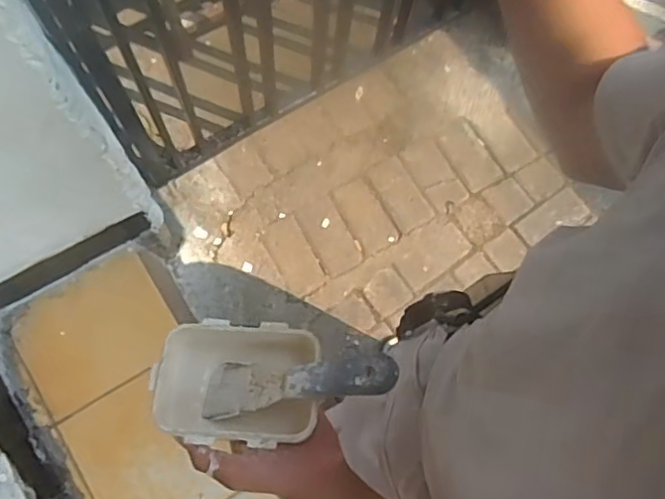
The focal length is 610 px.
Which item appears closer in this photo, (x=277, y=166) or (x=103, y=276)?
(x=103, y=276)

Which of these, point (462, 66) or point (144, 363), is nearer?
point (144, 363)

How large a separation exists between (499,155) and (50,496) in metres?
1.324

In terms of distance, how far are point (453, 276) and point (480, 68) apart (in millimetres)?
589

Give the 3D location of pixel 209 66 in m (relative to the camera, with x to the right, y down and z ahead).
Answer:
(-0.332, -0.496, 1.666)

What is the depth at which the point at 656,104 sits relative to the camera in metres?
0.356

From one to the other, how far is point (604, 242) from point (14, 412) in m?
1.187

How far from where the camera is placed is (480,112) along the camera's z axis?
1.671 m

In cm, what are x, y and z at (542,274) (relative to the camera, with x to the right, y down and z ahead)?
(12.0, 1.4, 35.2)

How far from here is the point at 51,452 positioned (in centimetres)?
116.5

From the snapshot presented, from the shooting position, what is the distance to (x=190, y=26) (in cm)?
160.0

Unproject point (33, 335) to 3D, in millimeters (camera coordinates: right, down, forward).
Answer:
(-595, 171, 1222)

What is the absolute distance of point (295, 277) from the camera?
1529 mm

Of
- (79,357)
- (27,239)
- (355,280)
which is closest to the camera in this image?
(27,239)

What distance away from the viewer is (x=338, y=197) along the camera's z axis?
5.209 feet

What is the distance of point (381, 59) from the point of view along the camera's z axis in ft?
5.545

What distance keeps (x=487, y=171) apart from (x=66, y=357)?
1145mm

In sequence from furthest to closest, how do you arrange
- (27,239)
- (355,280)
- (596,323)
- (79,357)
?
(355,280)
(79,357)
(27,239)
(596,323)

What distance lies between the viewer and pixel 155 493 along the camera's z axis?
1.171m

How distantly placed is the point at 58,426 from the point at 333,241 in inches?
29.25

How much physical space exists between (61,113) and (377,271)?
902 millimetres

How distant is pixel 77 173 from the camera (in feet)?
3.123

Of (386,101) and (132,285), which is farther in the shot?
(386,101)
